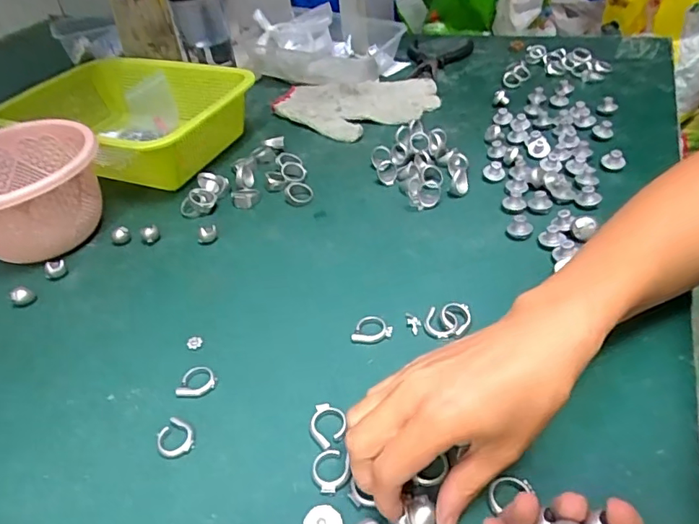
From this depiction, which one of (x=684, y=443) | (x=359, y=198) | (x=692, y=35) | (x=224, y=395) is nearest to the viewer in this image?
(x=684, y=443)

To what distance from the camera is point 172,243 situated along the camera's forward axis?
1.587 feet

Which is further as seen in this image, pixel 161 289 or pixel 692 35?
pixel 692 35

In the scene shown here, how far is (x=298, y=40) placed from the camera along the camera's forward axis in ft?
2.617

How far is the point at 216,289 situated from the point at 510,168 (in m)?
0.305

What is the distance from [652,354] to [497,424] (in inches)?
6.40

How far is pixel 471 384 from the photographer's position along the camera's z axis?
0.241 meters

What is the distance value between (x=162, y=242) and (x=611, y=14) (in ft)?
4.991

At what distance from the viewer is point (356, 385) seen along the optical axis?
343 millimetres

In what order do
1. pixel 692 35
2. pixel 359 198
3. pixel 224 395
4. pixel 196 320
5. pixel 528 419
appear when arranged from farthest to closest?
pixel 692 35 > pixel 359 198 > pixel 196 320 > pixel 224 395 > pixel 528 419

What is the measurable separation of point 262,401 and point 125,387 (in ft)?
0.338

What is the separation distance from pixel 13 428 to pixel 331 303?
237 millimetres

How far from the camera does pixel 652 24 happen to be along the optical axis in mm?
1372

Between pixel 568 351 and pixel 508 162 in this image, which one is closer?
pixel 568 351

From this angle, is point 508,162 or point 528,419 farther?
point 508,162

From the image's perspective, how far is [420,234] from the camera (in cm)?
44.8

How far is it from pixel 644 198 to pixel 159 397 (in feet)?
1.159

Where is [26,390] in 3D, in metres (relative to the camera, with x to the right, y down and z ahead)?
(-0.236, 0.094, 0.370)

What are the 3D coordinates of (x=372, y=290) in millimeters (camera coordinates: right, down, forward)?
(18, 23, 408)

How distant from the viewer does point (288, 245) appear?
467mm

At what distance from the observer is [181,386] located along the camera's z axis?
13.77 inches

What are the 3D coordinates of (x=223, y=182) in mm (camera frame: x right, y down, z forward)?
(-132, -83, 536)

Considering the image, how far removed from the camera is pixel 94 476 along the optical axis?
1.020 feet
